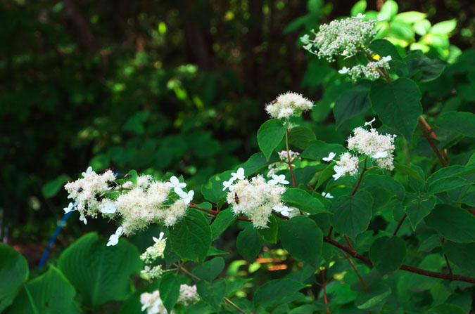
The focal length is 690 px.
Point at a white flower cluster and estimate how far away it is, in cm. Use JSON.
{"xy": [129, 201], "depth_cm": 88.3}
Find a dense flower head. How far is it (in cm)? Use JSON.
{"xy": [255, 199], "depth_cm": 87.9}
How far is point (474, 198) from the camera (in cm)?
98.4
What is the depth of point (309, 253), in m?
0.916
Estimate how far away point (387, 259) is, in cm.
98.3
